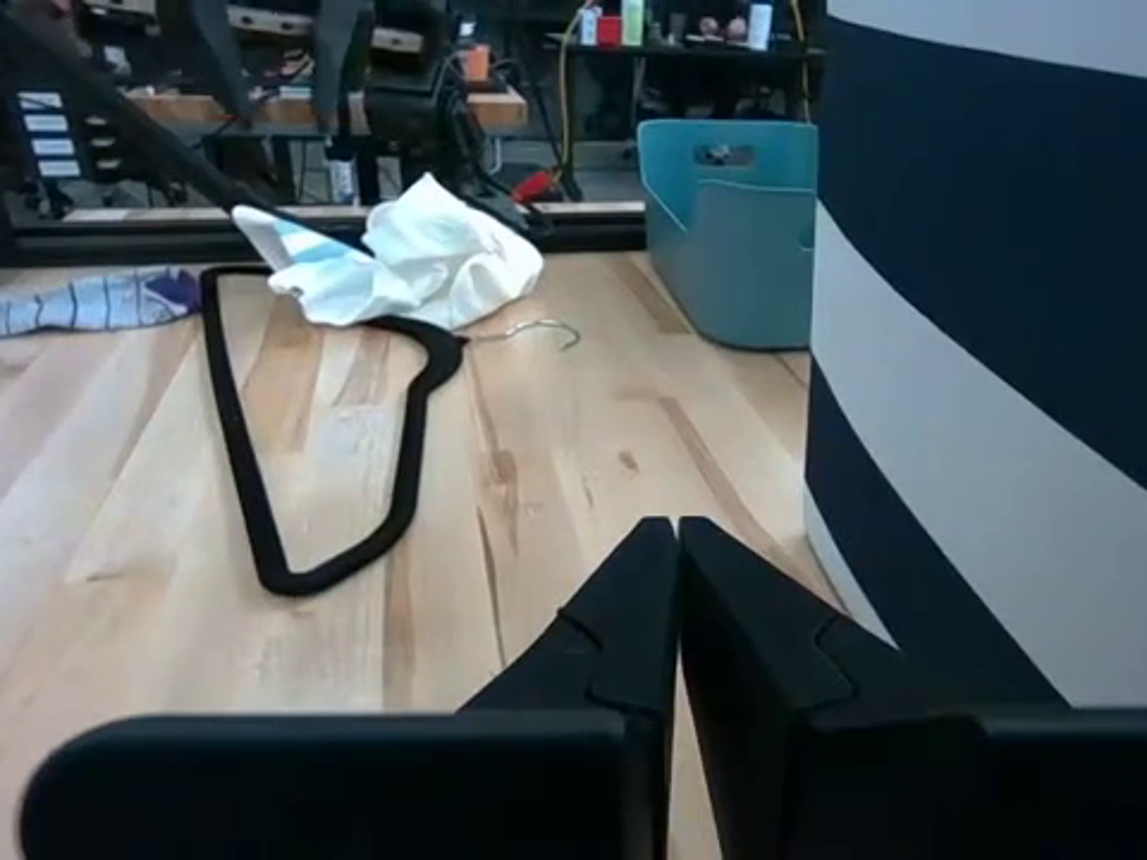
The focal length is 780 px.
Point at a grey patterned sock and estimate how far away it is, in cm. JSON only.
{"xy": [51, 304], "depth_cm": 54.7}
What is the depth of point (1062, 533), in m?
0.165
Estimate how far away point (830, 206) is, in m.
0.290
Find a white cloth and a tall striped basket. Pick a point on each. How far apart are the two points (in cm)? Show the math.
White cloth: at (419, 252), depth ≈ 57.3 cm
Tall striped basket: at (1100, 359), depth ≈ 14.5 cm
Difference across the image ≈ 26.5 cm
Depth difference = 57.3 - 14.5 = 42.8 cm
Distance = √(difference across the image² + depth difference²) = √(26.5² + 42.8²) = 50.3 cm
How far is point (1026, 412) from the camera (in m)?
0.172
